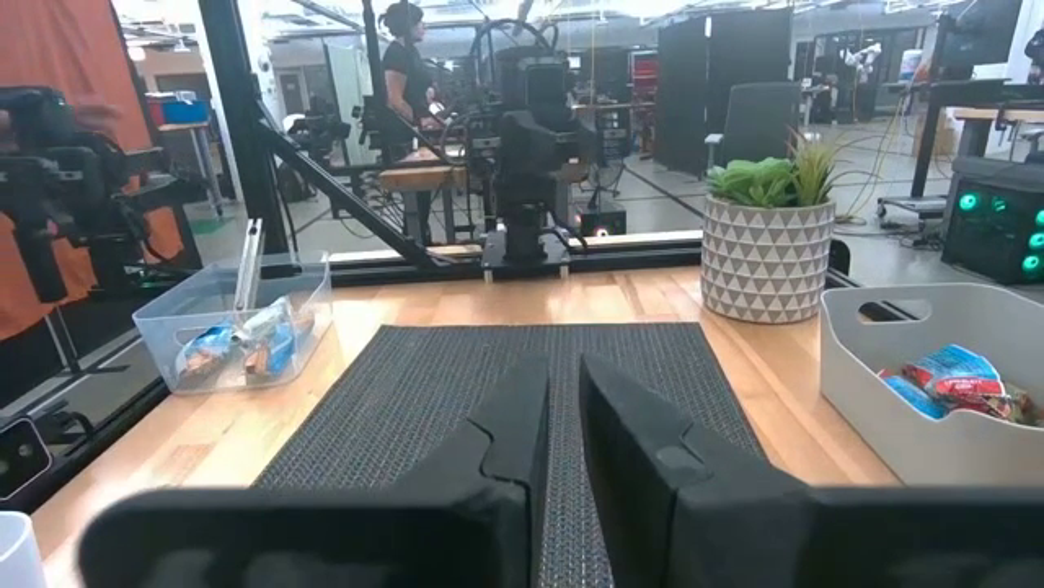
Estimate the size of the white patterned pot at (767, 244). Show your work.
Actual span ≈ 12.0 cm
Edges: (763, 322), (769, 210)
Span in pixels = √((769 - 763)² + (322 - 210)²) = 112 px
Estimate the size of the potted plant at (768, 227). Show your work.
Actual span ≈ 17.4 cm
Edges: (758, 322), (776, 158)
Span in pixels = √((776 - 758)² + (322 - 158)²) = 165 px
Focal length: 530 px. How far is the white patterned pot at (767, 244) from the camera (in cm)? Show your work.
Depth = focal length × actual span / span in pixels = 530 × 12.0 / 112 = 56.8 cm
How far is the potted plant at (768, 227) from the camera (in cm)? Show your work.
Depth = focal length × actual span / span in pixels = 530 × 17.4 / 165 = 55.9 cm
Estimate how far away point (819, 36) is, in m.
4.05
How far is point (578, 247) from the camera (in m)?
0.81
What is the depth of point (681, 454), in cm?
6.5
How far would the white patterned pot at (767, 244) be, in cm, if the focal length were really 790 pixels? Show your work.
Depth = focal length × actual span / span in pixels = 790 × 12.0 / 112 = 84.6 cm
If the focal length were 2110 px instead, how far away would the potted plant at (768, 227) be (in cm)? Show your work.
Depth = focal length × actual span / span in pixels = 2110 × 17.4 / 165 = 222.5 cm
